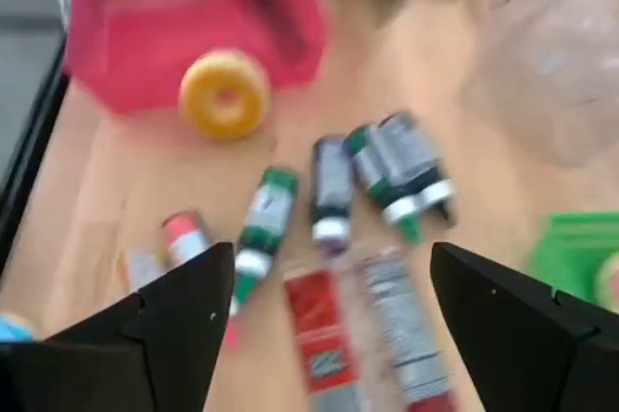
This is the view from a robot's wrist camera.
Query: After spinning the image a full circle, would the green basket at 585,236 lie right or left of centre? Return JSON.
Result: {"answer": "right"}
Query: If the photo were rotated a quarter turn clockwise, would the green basket at 585,236 end up nearer the bottom or top? Return JSON.
Result: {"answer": "bottom"}
